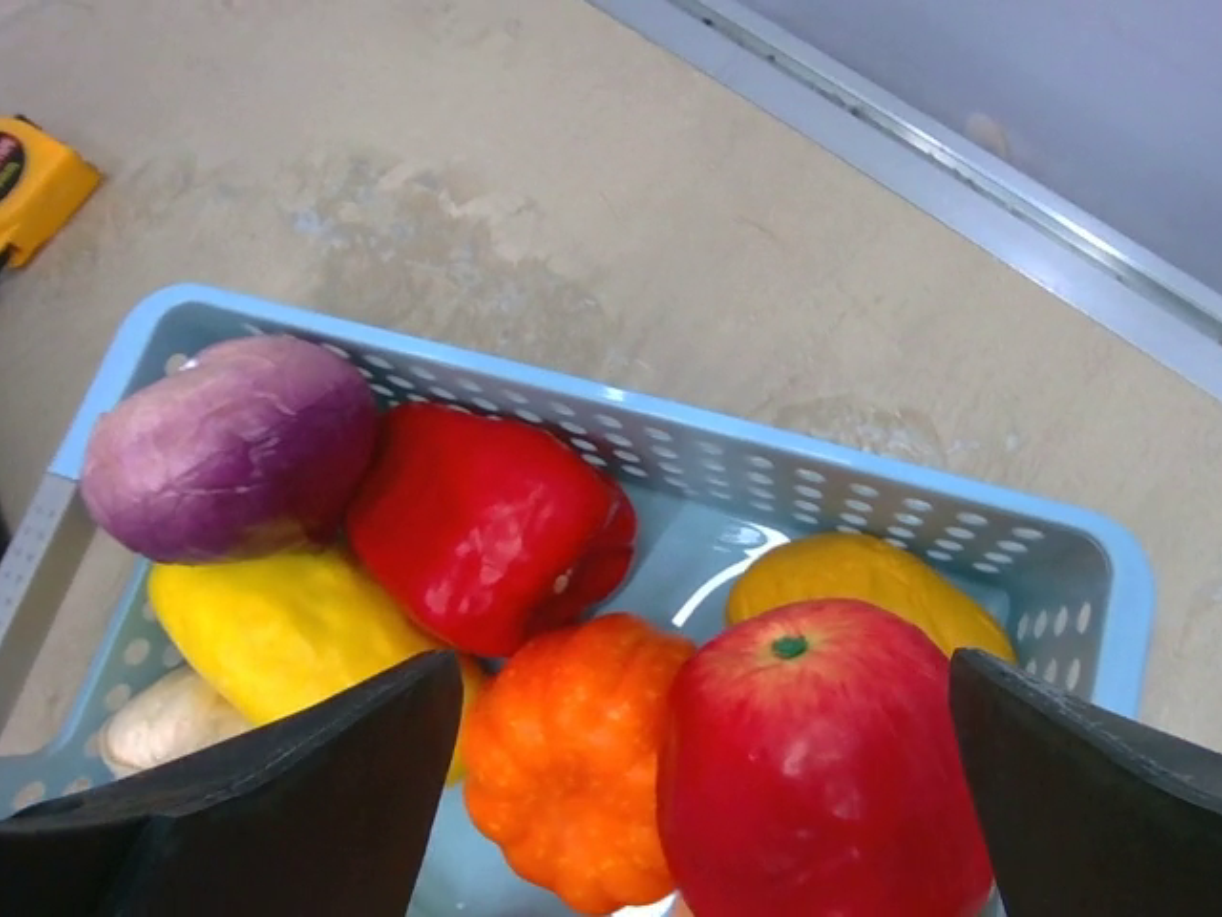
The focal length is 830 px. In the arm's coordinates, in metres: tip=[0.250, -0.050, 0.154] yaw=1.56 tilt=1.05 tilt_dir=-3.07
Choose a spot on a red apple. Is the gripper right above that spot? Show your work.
Red apple: pixel (827, 774)
Where the gripper would land: (719, 682)
Gap right in the picture ≈ 0.022 m
Gap up in the picture ≈ -0.018 m
Picture right, in the arm's axes = (cos(yaw), sin(yaw)) = (cos(1.56), sin(1.56)) = (0.011, 1.000)
Picture up, in the arm's axes = (-sin(yaw), cos(yaw)) = (-1.000, 0.011)
Move = gap right × picture right + gap up × picture up = 0.022 × (0.011, 1.000) + (-0.018) × (-1.000, 0.011) = (0.018, 0.022) m
New position = tip + move = (0.250, -0.050) + (0.018, 0.022) = (0.268, -0.028) m
Length of the move = √(0.018² + 0.022²) = 0.028 m
Lined up (within 0.02 m)? 0.028 ≥ 0.02, so no
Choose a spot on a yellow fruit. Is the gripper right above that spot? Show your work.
Yellow fruit: pixel (281, 631)
Where the gripper would land: (719, 682)
Gap right in the picture ≈ -0.135 m
Gap up in the picture ≈ 0.020 m
Picture right, in the arm's axes = (cos(yaw), sin(yaw)) = (cos(1.56), sin(1.56)) = (0.011, 1.000)
Picture up, in the arm's axes = (-sin(yaw), cos(yaw)) = (-1.000, 0.011)
Move = gap right × picture right + gap up × picture up = -0.135 × (0.011, 1.000) + 0.020 × (-1.000, 0.011) = (-0.021, -0.135) m
New position = tip + move = (0.250, -0.050) + (-0.021, -0.135) = (0.229, -0.185) m
Length of the move = √((-0.021)² + (-0.135)²) = 0.137 m
Lined up (within 0.02 m)? 0.137 ≥ 0.02, so no
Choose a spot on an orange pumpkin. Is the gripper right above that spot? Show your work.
Orange pumpkin: pixel (568, 755)
Where the gripper would land: (719, 682)
Gap right in the picture ≈ -0.045 m
Gap up in the picture ≈ -0.015 m
Picture right, in the arm's axes = (cos(yaw), sin(yaw)) = (cos(1.56), sin(1.56)) = (0.011, 1.000)
Picture up, in the arm's axes = (-sin(yaw), cos(yaw)) = (-1.000, 0.011)
Move = gap right × picture right + gap up × picture up = -0.045 × (0.011, 1.000) + (-0.015) × (-1.000, 0.011) = (0.015, -0.045) m
New position = tip + move = (0.250, -0.050) + (0.015, -0.045) = (0.265, -0.095) m
Length of the move = √(0.015² + (-0.045)²) = 0.047 m
Lined up (within 0.02 m)? 0.047 ≥ 0.02, so no
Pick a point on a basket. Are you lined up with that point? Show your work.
Basket: pixel (652, 409)
Where the gripper would land: (719, 682)
Gap right in the picture ≈ -0.020 m
Gap up in the picture ≈ 0.072 m
Picture right, in the arm's axes = (cos(yaw), sin(yaw)) = (cos(1.56), sin(1.56)) = (0.011, 1.000)
Picture up, in the arm's axes = (-sin(yaw), cos(yaw)) = (-1.000, 0.011)
Move = gap right × picture right + gap up × picture up = -0.020 × (0.011, 1.000) + 0.072 × (-1.000, 0.011) = (-0.072, -0.019) m
New position = tip + move = (0.250, -0.050) + (-0.072, -0.019) = (0.178, -0.069) m
Length of the move = √((-0.072)² + (-0.019)²) = 0.074 m
Lined up (within 0.02 m)? 0.074 ≥ 0.02, so no
